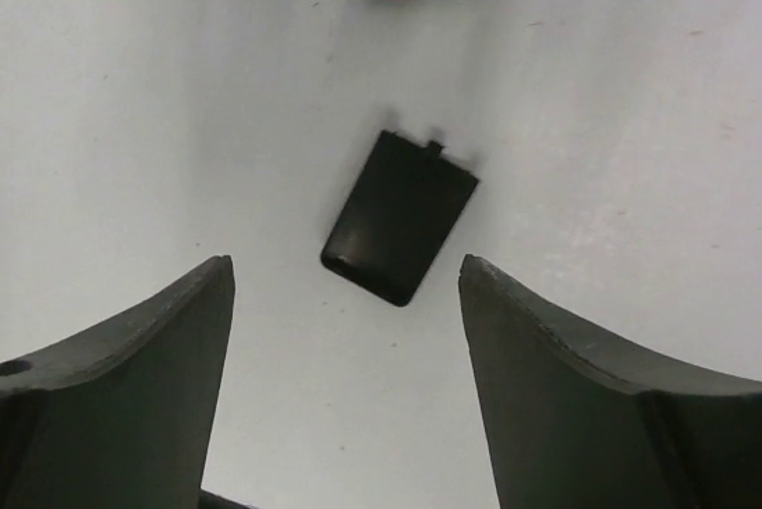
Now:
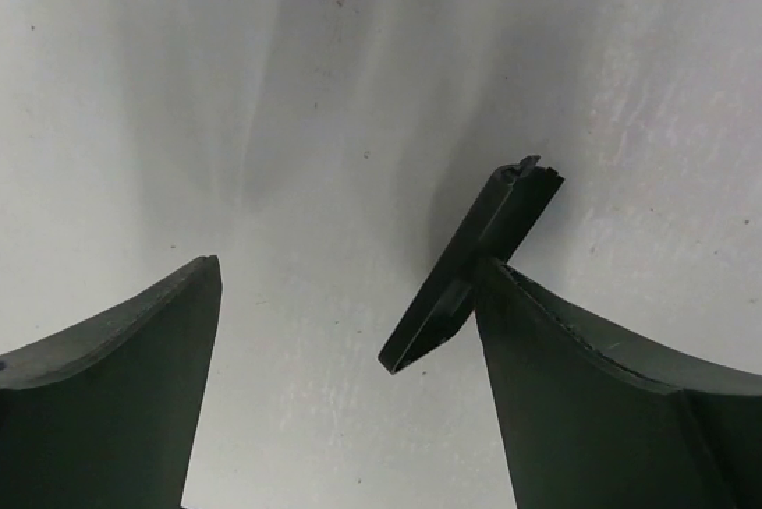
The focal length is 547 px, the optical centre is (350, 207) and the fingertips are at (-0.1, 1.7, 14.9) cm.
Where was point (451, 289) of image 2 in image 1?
[410, 266]
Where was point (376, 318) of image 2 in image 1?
[357, 298]
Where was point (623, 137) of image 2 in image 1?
[530, 152]
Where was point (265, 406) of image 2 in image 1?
[265, 381]
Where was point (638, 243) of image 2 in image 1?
[548, 232]
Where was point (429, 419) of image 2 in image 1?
[399, 386]
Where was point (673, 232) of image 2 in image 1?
[572, 222]
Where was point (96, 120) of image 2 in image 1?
[147, 145]
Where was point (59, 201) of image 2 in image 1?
[110, 209]
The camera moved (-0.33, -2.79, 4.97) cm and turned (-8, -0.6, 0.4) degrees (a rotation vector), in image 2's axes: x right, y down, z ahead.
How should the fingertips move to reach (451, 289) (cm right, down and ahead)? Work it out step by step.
In image 1: (410, 266)
Lens distortion: small
Without the rotation = (410, 266) rotated by (8, 0.6, -0.4) degrees = (416, 189)
Parallax in y = 189 - 289 = -100 px
Pixels from centre = 189 - 207 = -18 px
Depth = (focal length · move down - pixels from centre · move ahead) / parallax = (547 · (-2.79) - (-18) · 4.97) / (-100) = (-1526.13 - (-89.46)) / (-100) = -1436.67 / (-100) = 14.4 cm
Right of the camera = (x - centre x) · depth / focal length = (451 - 350) · 14.4 / 547 = 2.7 cm
Down from the camera = (y - centre y) · depth / focal length = (289 - 207) · 14.4 / 547 = 2.2 cm
Offset = (right, down, depth) - fingertips = (2.7, 2.2, 14.4) - (-0.1, 1.7, 14.9) = (2.8, 0.5, -0.5) cm
Would closing now pinch that exact spot? maybe
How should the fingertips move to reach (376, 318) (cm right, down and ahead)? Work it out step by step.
In image 1: (357, 298)
Lens distortion: small
Without the rotation = (357, 298) rotated by (8, 0.6, -0.4) degrees = (363, 221)
Parallax in y = 221 - 318 = -97 px
Pixels from centre = 221 - 207 = 14 px
Depth = (focal length · move down - pixels from centre · move ahead) / parallax = (547 · (-2.79) - 14 · 4.97) / (-97) = (-1526.13 - 69.58) / (-97) = -1595.71 / (-97) = 16.5 cm
Right of the camera = (x - centre x) · depth / focal length = (376 - 350) · 16.5 / 547 = 0.8 cm
Down from the camera = (y - centre y) · depth / focal length = (318 - 207) · 16.5 / 547 = 3.3 cm
Offset = (right, down, depth) - fingertips = (0.8, 3.3, 16.5) - (-0.1, 1.7, 14.9) = (0.9, 1.6, 1.6) cm
Would closing now pinch that exact spot? no
